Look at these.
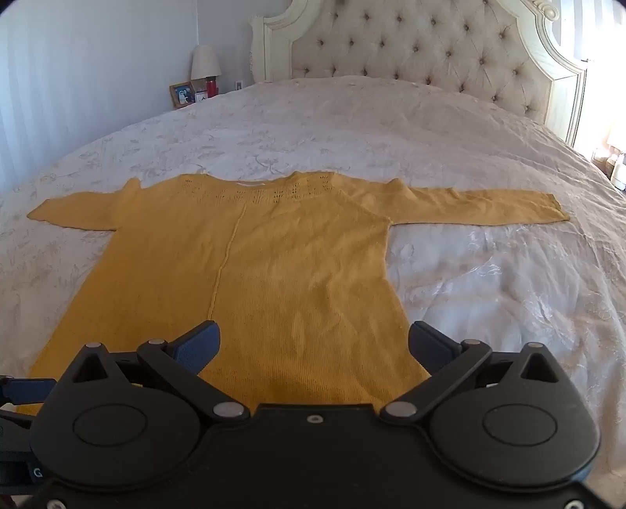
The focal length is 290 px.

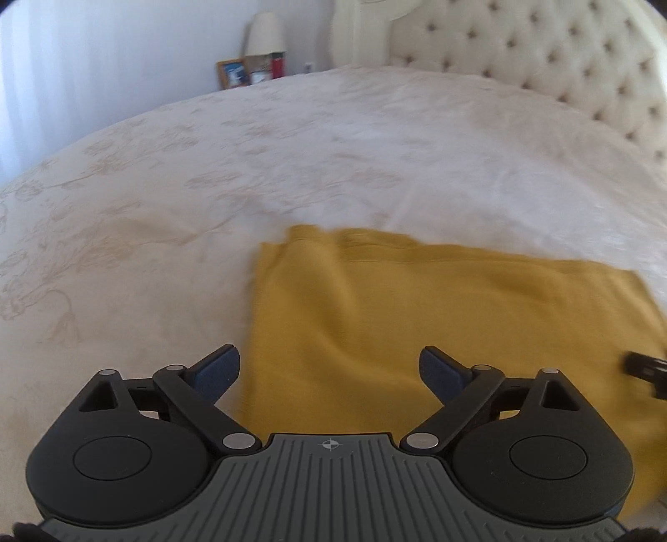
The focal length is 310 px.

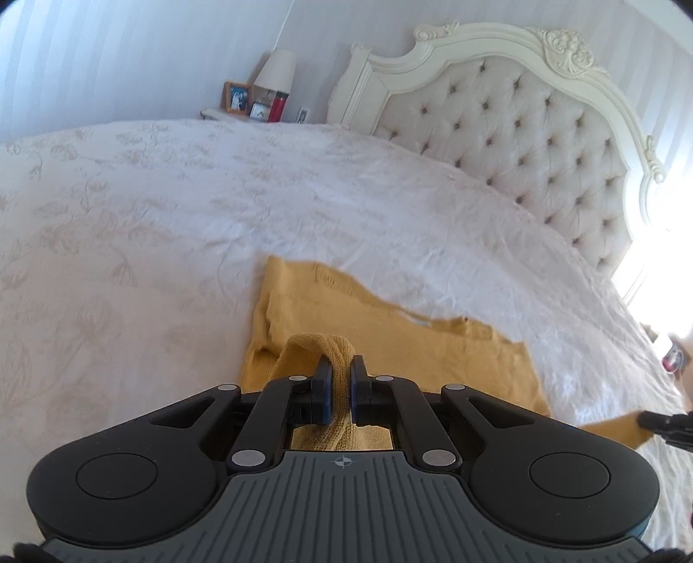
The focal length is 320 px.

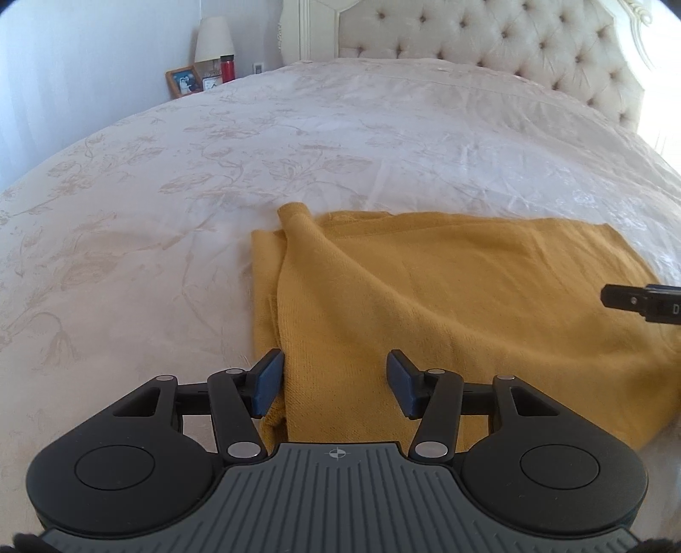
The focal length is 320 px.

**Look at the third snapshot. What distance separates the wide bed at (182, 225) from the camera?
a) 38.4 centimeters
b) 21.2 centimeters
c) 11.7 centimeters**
a) 38.4 centimeters

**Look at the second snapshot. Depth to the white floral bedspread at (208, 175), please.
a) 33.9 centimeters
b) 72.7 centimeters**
a) 33.9 centimeters

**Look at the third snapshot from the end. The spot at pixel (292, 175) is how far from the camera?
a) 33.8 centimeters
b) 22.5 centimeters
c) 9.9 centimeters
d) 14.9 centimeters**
a) 33.8 centimeters

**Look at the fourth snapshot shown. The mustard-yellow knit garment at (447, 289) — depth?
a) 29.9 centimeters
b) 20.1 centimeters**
b) 20.1 centimeters

